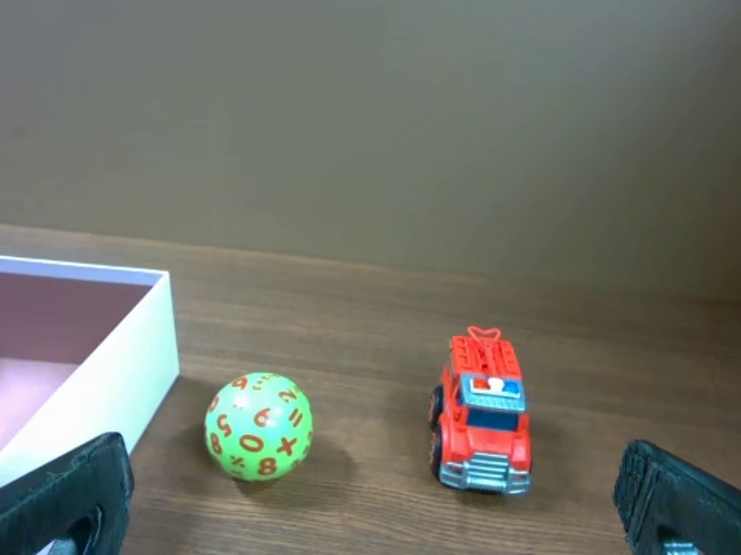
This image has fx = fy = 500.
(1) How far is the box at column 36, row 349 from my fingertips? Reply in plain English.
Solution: Something like 395 mm.
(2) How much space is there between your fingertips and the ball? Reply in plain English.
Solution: That's about 205 mm.
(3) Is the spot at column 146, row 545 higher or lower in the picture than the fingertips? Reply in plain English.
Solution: The spot at column 146, row 545 is lower in the picture.
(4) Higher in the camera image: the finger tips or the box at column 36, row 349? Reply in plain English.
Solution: The box at column 36, row 349 is higher in the camera image.
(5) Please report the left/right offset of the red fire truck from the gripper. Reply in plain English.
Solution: It's 56 mm right.
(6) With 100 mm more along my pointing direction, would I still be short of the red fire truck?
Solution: Yes.
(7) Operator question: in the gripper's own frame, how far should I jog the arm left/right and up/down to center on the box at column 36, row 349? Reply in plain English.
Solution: Move 270 mm left and 140 mm down.
